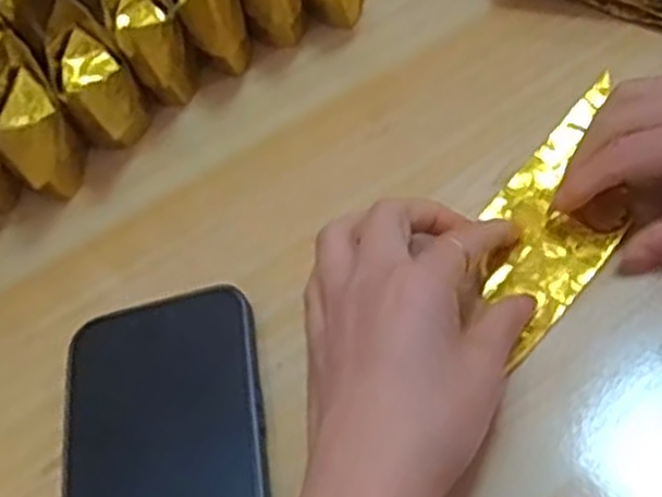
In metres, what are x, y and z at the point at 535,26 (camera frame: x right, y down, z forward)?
(0.107, -0.117, 0.436)

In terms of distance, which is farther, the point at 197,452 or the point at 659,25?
the point at 659,25

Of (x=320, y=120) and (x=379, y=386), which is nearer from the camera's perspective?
(x=379, y=386)

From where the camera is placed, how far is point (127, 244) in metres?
0.421

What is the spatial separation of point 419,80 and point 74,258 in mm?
182

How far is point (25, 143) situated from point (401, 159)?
163mm

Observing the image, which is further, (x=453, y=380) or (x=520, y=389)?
(x=520, y=389)

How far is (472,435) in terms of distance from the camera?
291 millimetres

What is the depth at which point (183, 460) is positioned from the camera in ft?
1.141

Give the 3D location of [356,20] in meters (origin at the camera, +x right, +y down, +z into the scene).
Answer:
(0.014, -0.123, 0.460)

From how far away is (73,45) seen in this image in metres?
0.427

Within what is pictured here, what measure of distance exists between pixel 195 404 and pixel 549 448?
0.136 meters

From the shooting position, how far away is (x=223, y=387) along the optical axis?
35.8 centimetres

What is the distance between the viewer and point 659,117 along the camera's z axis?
327 millimetres

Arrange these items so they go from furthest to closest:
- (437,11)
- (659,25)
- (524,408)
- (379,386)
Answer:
(437,11), (659,25), (524,408), (379,386)

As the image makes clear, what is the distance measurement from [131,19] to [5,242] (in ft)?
0.387

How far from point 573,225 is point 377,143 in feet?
0.355

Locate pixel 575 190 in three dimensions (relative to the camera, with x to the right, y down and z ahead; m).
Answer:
(0.100, -0.024, 0.343)

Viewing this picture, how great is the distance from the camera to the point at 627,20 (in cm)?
41.5

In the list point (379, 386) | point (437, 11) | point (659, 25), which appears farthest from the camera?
point (437, 11)

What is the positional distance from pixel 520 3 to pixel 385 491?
27.5 centimetres

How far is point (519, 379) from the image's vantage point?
343 millimetres

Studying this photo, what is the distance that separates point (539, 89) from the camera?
0.420m
